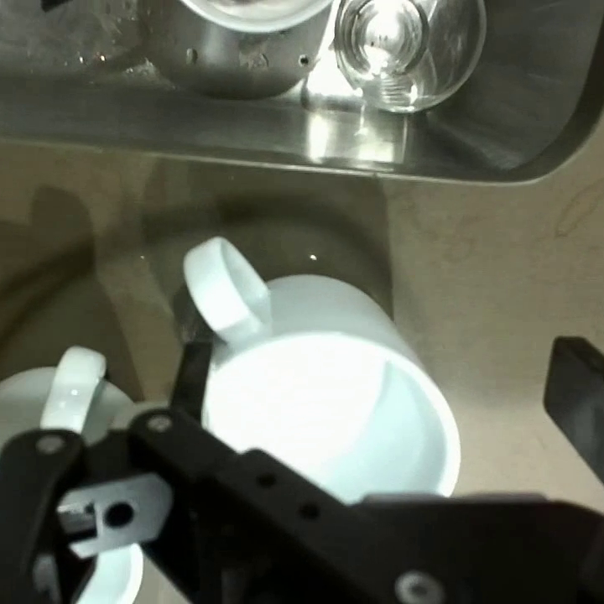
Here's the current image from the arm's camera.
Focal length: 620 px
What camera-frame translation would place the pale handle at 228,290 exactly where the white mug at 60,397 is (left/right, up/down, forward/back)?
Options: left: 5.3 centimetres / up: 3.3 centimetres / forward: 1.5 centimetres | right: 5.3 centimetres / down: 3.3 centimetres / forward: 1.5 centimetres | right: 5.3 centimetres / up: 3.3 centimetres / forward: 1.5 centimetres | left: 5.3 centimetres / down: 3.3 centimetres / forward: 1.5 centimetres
left: 5.3 centimetres / down: 3.3 centimetres / forward: 1.5 centimetres
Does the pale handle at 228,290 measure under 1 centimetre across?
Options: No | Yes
No
